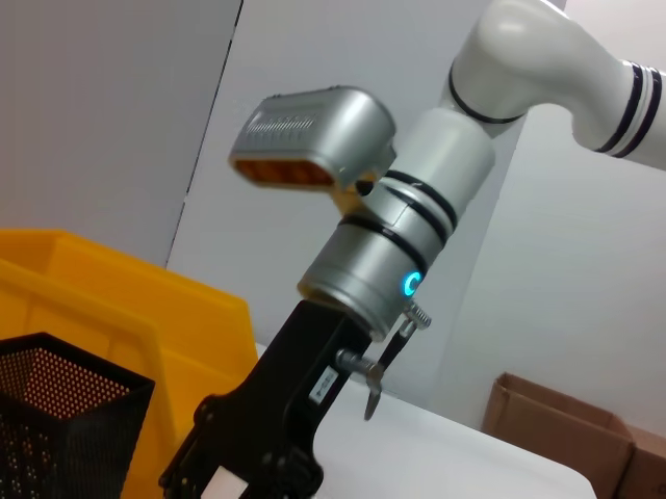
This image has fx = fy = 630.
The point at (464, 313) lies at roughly 2.66 m from the camera.
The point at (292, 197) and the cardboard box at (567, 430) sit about 1.95 m from each other.
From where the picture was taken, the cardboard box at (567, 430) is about 2.38 m away.
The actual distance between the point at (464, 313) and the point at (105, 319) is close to 2.40 m.
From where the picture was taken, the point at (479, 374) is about 2.66 m away.
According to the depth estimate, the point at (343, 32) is 0.83 m from the camera.
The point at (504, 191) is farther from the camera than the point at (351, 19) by 1.76 m.
